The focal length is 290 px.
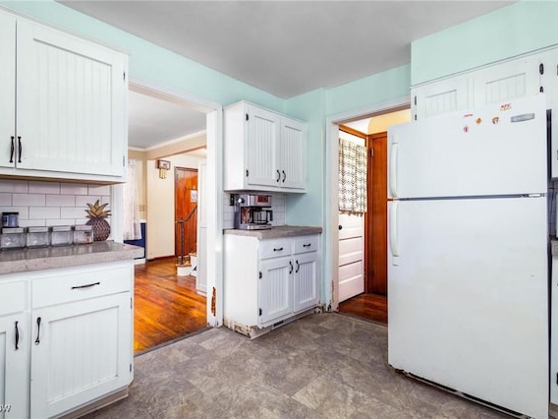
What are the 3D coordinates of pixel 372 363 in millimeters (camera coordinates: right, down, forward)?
(718, 1180, 2231)

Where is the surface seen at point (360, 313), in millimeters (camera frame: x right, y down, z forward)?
(940, 1207, 3381)

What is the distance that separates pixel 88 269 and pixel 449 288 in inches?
83.5

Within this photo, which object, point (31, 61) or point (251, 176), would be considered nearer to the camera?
point (31, 61)

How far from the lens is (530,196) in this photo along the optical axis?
5.19ft

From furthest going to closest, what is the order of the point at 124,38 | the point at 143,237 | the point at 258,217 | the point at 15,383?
the point at 143,237, the point at 258,217, the point at 124,38, the point at 15,383

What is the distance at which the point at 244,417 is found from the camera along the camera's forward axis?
1626 millimetres

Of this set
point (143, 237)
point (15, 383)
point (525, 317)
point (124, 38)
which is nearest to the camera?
point (15, 383)

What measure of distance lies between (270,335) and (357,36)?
2706mm

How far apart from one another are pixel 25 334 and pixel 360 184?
378cm

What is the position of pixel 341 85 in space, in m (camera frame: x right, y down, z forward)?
(0.70, -1.41, 3.27)

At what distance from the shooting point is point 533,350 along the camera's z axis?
1567 millimetres

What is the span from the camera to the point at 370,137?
4299 mm

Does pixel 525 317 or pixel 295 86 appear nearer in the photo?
pixel 525 317

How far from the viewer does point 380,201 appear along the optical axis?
4.21 meters

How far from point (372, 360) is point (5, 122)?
9.27 feet

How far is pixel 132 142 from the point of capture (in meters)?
5.63

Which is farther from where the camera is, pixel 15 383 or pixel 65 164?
pixel 65 164

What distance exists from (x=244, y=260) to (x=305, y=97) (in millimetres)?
2108

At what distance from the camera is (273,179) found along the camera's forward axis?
10.1 feet

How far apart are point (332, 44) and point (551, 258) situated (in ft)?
7.04

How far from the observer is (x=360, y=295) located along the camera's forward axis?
4140 millimetres

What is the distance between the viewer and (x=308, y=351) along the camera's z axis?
2408 millimetres
